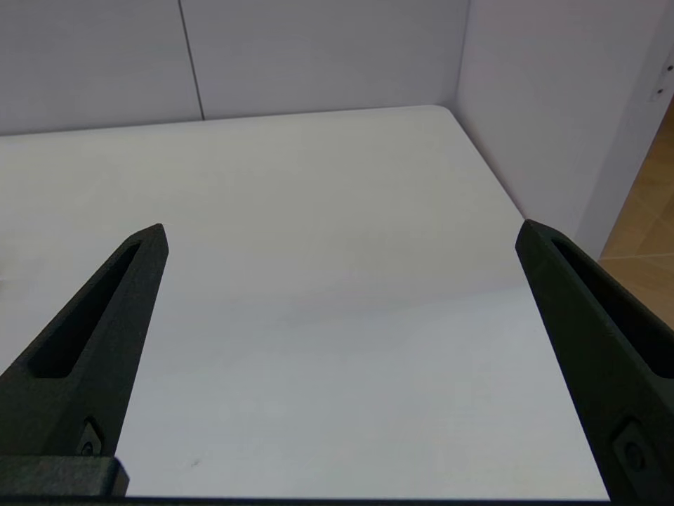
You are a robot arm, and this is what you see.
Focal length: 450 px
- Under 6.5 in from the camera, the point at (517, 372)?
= no
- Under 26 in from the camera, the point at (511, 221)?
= yes
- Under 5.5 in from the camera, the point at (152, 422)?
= no
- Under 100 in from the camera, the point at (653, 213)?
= yes
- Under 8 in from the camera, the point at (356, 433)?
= no
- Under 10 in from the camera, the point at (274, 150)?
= no
